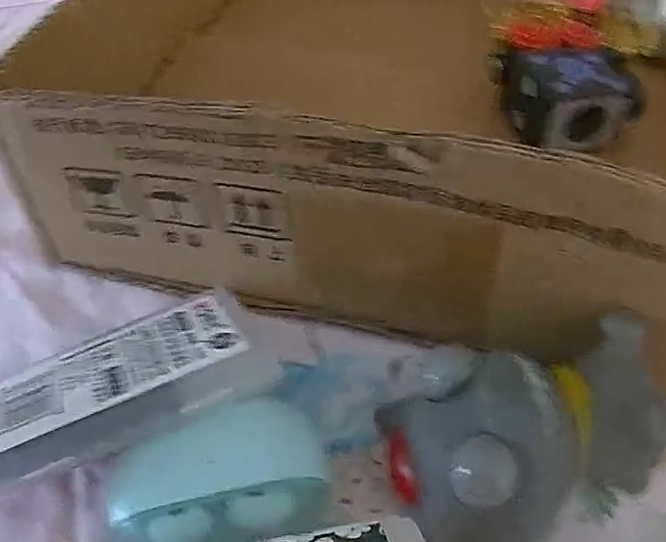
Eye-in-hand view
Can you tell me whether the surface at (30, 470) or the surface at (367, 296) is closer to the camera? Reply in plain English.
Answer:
The surface at (30, 470), I think.
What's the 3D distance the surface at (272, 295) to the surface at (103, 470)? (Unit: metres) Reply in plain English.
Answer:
That's roughly 0.073 m.
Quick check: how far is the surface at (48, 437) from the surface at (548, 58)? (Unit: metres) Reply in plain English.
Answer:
It's about 0.204 m.
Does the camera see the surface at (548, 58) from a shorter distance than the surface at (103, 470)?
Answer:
Nope.
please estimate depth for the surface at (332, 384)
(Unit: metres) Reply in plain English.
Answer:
It's about 0.214 m away.
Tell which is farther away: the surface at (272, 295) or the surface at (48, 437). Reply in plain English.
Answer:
Looks like the surface at (272, 295).
